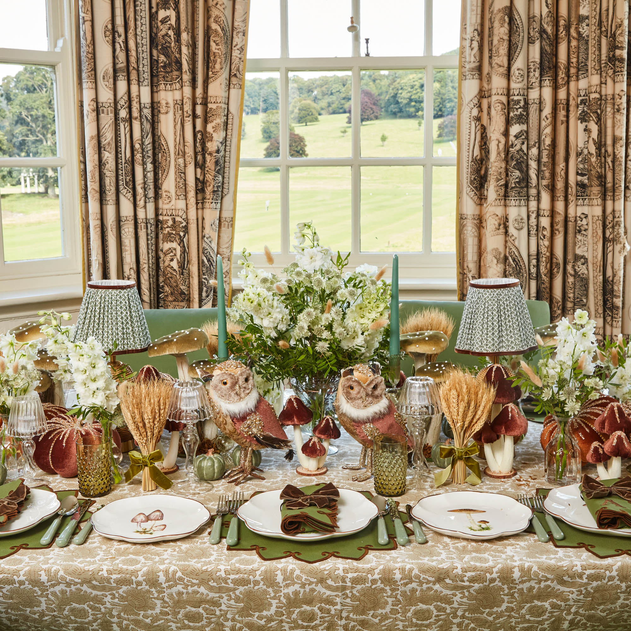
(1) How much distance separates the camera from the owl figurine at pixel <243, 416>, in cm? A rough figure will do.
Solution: That's 243cm.
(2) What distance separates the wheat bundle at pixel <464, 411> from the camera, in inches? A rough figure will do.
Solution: Roughly 94in.
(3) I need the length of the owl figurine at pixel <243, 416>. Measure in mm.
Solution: I'd say 294mm.
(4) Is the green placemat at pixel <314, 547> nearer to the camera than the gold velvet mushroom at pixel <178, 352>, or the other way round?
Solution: The green placemat is closest.
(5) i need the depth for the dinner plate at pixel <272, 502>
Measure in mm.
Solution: I'd say 2289mm.
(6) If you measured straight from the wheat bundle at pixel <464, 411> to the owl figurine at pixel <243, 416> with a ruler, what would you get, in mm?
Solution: approx 525mm
